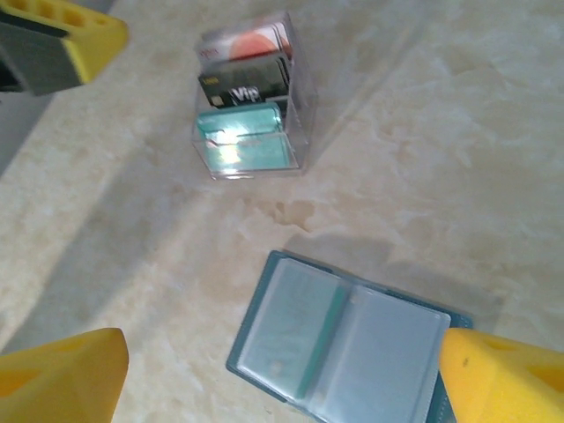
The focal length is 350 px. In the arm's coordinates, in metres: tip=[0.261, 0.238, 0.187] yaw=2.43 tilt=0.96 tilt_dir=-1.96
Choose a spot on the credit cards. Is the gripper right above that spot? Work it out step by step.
Credit cards: at (247, 88)
Spot straight below the gripper: (385, 365)
Error right in the picture: about -0.087 m
Error up in the picture: about 0.237 m
Picture right, in the arm's axes = (cos(yaw), sin(yaw)) = (cos(2.43), sin(2.43)) = (-0.757, 0.653)
Picture up, in the arm's axes = (-sin(yaw), cos(yaw)) = (-0.653, -0.757)
Move = error right * picture right + error up * picture up = -0.087 * (-0.757, 0.653) + 0.237 * (-0.653, -0.757) = (-0.089, -0.236) m
New position = tip + move = (0.261, 0.238) + (-0.089, -0.236) = (0.172, 0.002) m
Distance to move = sqrt((-0.089)^2 + (-0.236)^2) = 0.252 m
Lined up (within 0.02 m)? 0.252 >= 0.02, so no
